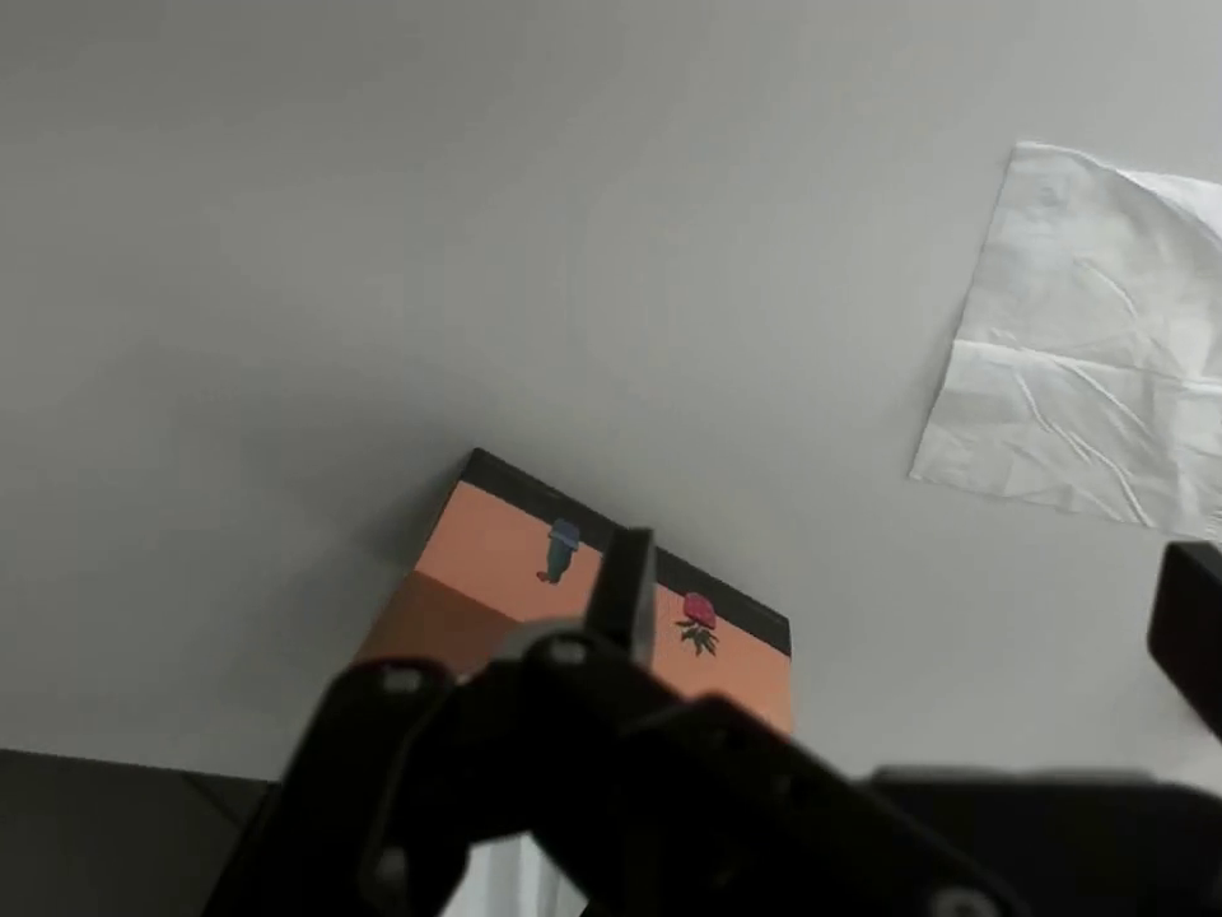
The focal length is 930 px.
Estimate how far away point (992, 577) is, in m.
0.607
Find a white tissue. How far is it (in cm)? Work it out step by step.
Pixel: (1179, 297)
Opposite edges: (1126, 521), (1200, 182)
Apparent span = sqrt((1200 - 1126)^2 + (521 - 182)^2) = 347 px
True span ≈ 20.6 cm
Distance from the camera = focal length * true span / apparent span = 930 * 20.6 / 347 = 55.2 cm
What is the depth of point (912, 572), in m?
0.607
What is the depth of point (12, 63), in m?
0.453
